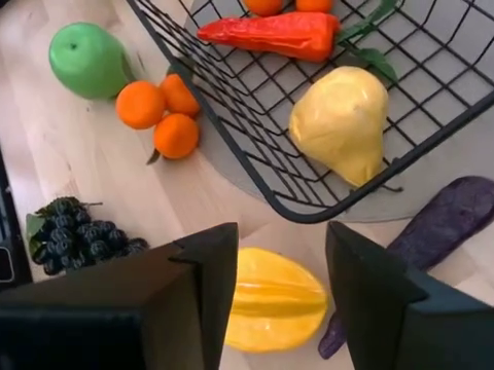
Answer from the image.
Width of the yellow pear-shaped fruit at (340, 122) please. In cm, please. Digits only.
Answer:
6.5
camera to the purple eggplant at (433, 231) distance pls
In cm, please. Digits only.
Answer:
21.0
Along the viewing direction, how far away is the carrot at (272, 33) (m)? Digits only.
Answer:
0.301
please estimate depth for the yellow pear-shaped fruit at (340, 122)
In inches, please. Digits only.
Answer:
8.6
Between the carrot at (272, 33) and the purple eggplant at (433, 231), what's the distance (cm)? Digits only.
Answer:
21.2
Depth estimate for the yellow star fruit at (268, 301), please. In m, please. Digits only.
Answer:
0.204
